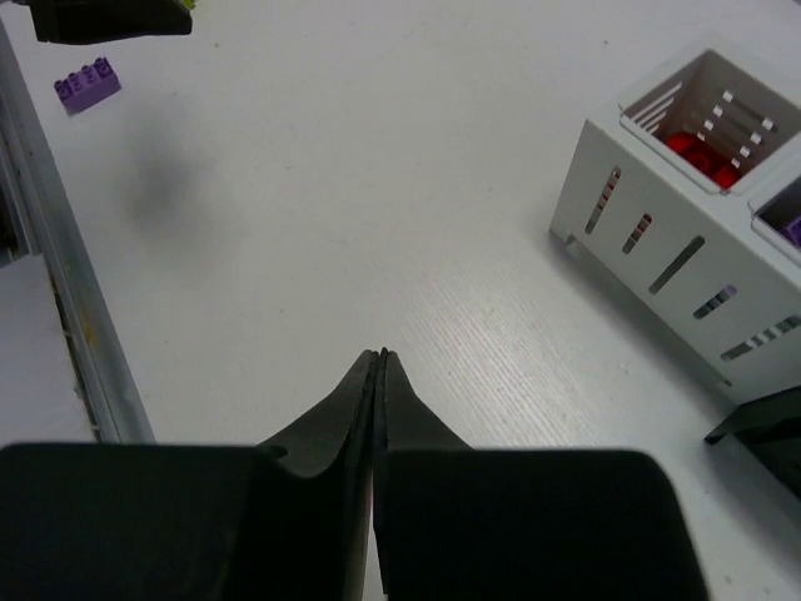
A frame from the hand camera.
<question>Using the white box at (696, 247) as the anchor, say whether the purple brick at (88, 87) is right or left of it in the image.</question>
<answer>Left.</answer>
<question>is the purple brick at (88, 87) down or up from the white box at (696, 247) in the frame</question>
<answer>Up.</answer>
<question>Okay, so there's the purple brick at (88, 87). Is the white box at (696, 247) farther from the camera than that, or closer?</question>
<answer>Closer.</answer>
